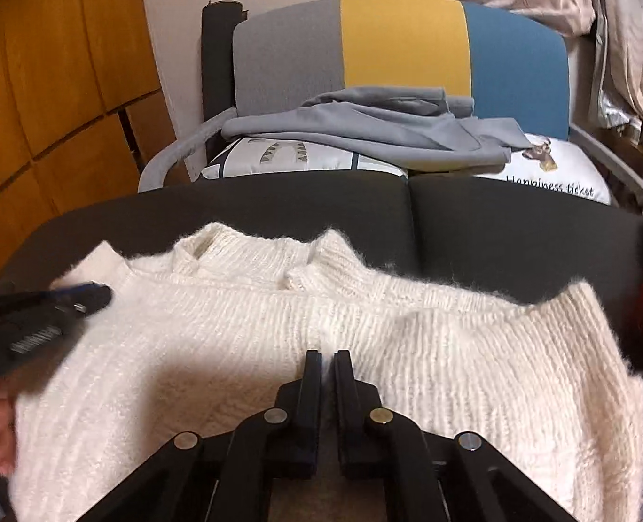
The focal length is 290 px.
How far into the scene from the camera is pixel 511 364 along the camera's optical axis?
105 mm

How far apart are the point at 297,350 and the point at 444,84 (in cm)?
87.1

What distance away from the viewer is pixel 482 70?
0.618 metres

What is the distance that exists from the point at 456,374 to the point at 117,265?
10.91 inches

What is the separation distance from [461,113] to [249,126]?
0.596 metres

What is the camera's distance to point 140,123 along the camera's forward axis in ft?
3.149

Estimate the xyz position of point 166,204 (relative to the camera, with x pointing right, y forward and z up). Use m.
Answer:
(-0.214, 0.354, 0.081)

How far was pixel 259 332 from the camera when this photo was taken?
0.140 meters

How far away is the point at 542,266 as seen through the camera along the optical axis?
19.4 centimetres

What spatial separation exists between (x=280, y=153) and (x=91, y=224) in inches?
17.37

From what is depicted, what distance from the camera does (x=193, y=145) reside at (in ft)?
2.244

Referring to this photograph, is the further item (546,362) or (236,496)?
(546,362)

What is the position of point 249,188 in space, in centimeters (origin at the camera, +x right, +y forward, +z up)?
(-8.9, 34.3, 9.0)

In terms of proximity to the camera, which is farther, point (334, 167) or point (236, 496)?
point (334, 167)

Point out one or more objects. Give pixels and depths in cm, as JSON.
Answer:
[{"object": "fluffy white knit sweater", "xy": [474, 352], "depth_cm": 11.5}, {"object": "grey garment", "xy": [371, 126], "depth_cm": 62.5}]

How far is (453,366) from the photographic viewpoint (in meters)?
0.109

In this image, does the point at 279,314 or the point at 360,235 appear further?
the point at 360,235

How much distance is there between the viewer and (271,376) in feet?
0.393
